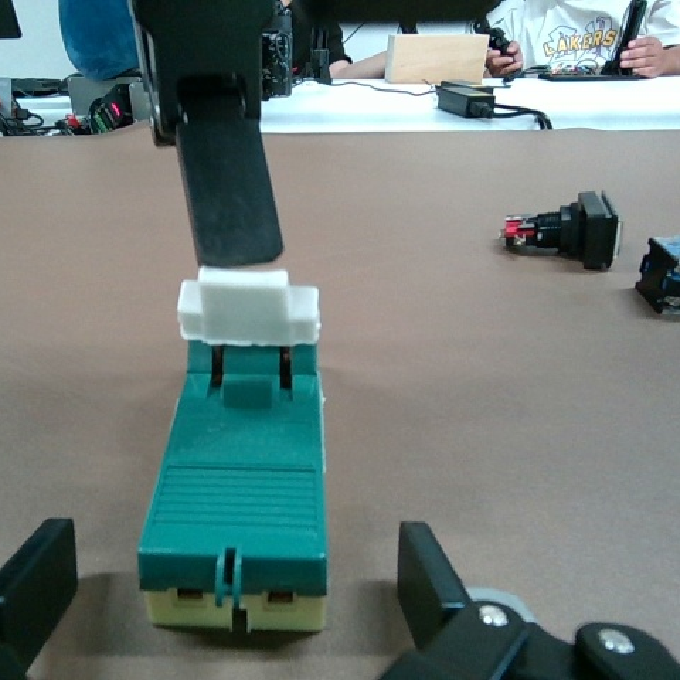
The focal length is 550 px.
- Own-frame vertical TCP shift toward the load switch: up
- Own-frame vertical TCP shift toward the white toggle: up
- distance camera to the load switch (inches): 5.5
